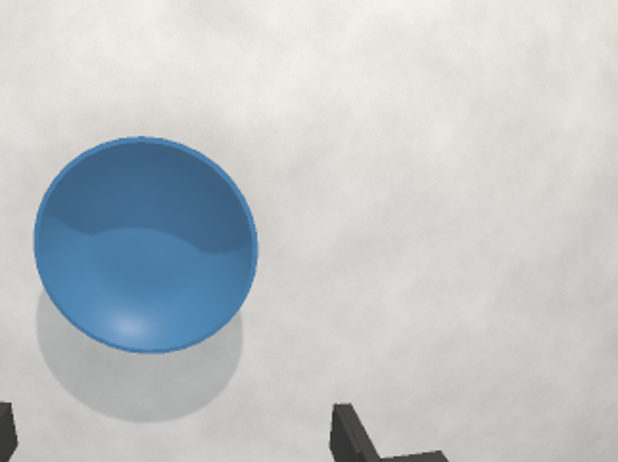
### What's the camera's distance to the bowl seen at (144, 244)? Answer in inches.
11.6 inches

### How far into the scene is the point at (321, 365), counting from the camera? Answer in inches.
13.4 inches

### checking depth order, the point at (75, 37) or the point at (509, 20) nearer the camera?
The point at (75, 37)

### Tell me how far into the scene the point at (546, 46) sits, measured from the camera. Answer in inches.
12.2 inches

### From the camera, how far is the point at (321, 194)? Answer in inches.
12.2 inches

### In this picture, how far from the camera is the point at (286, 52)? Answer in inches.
11.2 inches

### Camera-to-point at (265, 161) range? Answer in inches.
11.8 inches

